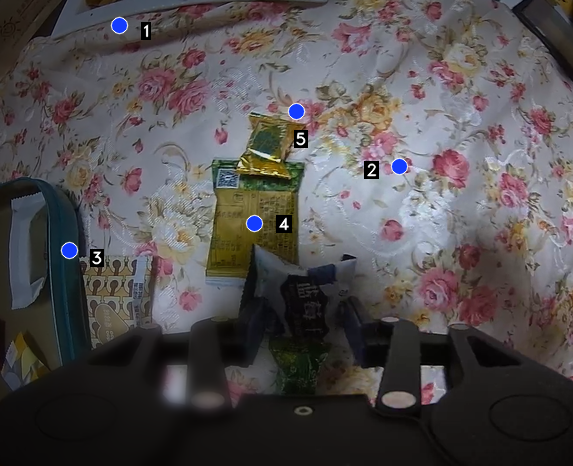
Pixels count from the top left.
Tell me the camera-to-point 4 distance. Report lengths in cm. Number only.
17.3

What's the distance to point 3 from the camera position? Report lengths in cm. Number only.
16.8

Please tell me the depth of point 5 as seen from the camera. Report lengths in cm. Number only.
18.7

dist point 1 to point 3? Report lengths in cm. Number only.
15.8

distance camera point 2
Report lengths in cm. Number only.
18.0

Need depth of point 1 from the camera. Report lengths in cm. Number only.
17.3

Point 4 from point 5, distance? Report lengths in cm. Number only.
7.4

